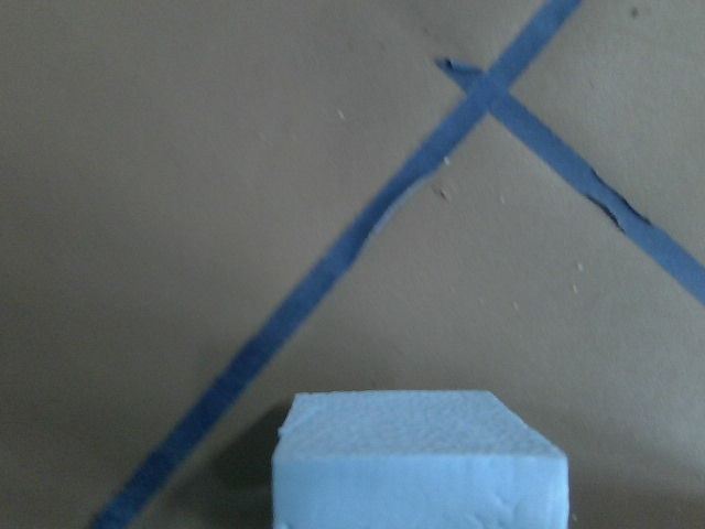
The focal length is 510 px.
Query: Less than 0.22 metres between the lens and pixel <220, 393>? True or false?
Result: true
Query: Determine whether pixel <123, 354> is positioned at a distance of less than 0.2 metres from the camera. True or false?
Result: true
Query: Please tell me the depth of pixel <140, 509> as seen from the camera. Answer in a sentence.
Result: It's roughly 0.168 metres from the lens.
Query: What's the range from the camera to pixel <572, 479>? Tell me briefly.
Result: 0.173 metres.
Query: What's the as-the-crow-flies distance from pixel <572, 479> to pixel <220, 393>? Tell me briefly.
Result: Close to 0.123 metres.
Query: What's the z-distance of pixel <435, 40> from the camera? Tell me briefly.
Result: 0.179 metres from the camera.
